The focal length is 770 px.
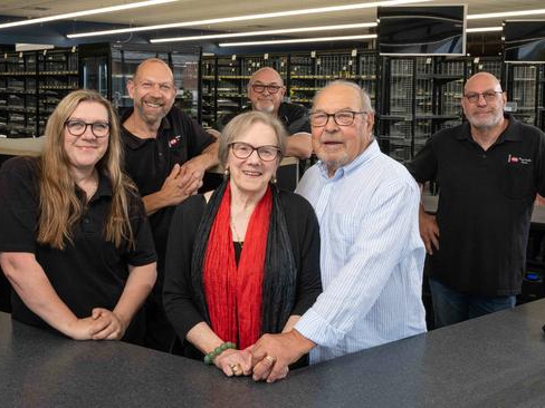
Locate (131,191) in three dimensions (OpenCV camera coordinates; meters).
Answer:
(-0.46, -0.04, 2.52)

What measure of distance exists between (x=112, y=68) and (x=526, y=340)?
25.2 feet

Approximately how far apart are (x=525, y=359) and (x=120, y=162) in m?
1.38

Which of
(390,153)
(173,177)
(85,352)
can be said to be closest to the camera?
(85,352)

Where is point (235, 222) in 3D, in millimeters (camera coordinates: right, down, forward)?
(-109, 54, 2249)

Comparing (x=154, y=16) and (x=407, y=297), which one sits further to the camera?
(x=154, y=16)

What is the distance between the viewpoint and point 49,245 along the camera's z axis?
2.36 m

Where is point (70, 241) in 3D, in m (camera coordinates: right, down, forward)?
(-0.61, 0.11, 2.35)

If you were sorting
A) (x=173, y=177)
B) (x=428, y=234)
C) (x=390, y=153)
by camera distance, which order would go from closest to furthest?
(x=173, y=177), (x=428, y=234), (x=390, y=153)

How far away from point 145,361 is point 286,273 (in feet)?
1.49

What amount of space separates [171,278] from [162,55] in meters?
7.12

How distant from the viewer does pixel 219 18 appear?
17.6m

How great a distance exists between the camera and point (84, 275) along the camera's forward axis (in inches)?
95.0

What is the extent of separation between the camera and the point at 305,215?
7.37 ft

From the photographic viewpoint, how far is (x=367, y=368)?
6.74 feet

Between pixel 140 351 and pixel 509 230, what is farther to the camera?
pixel 509 230

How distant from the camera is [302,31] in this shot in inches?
793

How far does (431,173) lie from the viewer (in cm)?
378

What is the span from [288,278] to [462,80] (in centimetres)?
864

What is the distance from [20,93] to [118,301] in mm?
12822

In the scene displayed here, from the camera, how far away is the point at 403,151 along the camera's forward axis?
32.8ft

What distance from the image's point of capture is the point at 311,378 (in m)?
1.97

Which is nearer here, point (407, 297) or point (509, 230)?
point (407, 297)
